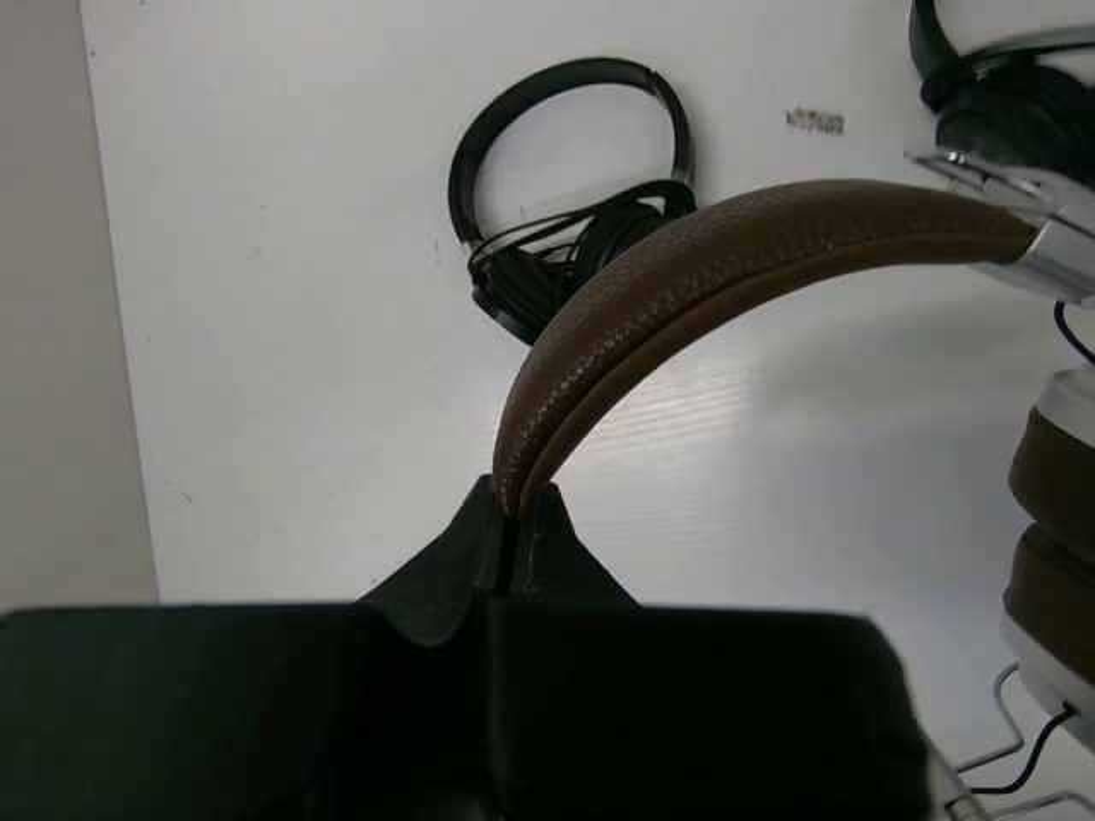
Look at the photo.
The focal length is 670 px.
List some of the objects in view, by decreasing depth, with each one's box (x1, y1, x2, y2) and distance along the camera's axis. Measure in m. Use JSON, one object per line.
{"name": "black headphones", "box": [448, 58, 696, 344], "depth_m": 0.358}
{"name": "black headphones", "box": [909, 0, 1095, 186], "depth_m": 0.281}

